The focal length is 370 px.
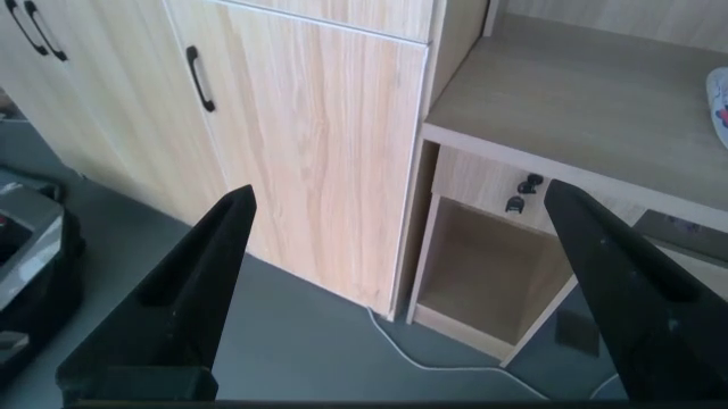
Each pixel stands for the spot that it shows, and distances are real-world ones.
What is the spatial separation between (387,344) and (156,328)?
1.027m

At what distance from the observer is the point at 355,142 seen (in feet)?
2.064

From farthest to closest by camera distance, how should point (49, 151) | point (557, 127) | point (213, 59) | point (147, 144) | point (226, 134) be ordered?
point (49, 151) > point (147, 144) > point (226, 134) > point (213, 59) > point (557, 127)

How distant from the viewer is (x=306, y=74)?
0.573m

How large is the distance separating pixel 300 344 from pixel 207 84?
70.5 centimetres

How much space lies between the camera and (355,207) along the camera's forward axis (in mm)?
747

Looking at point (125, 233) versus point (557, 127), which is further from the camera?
point (125, 233)

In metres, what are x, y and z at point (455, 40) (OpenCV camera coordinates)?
(0.138, -0.260, 0.552)

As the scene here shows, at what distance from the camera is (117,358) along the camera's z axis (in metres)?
0.069

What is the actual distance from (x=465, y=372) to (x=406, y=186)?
62.1 cm

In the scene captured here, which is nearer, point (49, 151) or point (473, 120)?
point (473, 120)

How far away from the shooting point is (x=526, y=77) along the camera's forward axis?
2.064ft

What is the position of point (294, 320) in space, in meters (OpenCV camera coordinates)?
(-0.198, 0.304, 1.075)

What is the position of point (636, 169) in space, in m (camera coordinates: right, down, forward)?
(0.362, -0.061, 0.491)

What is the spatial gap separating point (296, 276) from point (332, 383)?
33.2 cm

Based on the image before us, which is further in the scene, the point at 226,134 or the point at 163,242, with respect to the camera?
the point at 163,242

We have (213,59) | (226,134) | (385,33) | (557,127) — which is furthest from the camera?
(226,134)

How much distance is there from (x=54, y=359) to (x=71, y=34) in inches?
32.17

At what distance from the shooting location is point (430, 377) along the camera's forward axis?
0.993 m

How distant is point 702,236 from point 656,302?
59.4 centimetres

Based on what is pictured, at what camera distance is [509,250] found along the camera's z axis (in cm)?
107.8

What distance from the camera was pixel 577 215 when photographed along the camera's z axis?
0.111m

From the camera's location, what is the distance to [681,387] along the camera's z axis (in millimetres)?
72
